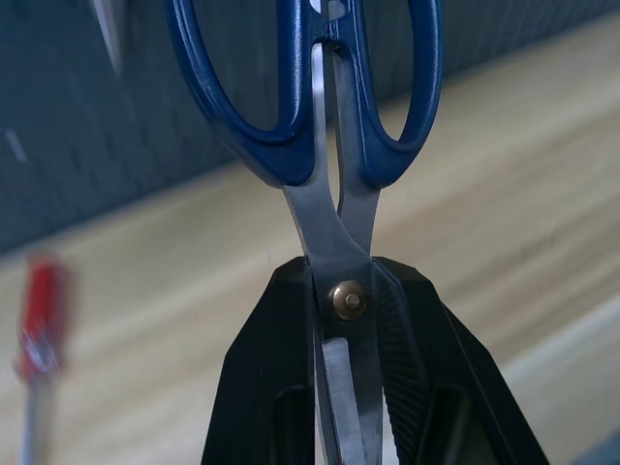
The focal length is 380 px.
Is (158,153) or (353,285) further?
(158,153)

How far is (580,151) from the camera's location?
33.3cm

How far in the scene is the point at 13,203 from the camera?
0.248 metres

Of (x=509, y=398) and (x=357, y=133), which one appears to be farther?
(x=357, y=133)

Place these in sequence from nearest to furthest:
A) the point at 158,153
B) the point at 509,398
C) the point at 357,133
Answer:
1. the point at 509,398
2. the point at 357,133
3. the point at 158,153

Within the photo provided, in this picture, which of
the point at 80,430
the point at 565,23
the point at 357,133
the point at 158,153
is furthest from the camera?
the point at 565,23

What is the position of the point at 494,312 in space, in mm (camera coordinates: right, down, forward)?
(122, 52, 253)

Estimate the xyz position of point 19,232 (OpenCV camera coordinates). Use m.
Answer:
(-0.204, -0.001, 0.265)

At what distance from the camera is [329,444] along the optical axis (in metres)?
0.092

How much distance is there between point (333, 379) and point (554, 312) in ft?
0.735

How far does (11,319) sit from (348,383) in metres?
0.294

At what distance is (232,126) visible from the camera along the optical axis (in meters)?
0.074

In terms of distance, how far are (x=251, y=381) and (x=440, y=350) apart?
0.032m

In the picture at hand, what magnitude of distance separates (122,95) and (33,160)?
0.069 meters

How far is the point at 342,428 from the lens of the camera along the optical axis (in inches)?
3.64

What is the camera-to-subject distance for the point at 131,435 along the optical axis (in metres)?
0.222

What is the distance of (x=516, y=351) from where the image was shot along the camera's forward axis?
238mm

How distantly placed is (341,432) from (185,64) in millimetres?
89

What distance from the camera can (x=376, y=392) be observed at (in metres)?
0.091

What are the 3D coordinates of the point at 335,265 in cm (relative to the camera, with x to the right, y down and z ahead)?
(0.6, 0.8, 9.1)

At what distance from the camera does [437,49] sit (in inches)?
3.89

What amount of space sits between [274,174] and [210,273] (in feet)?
0.711

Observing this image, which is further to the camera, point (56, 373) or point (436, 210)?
point (436, 210)
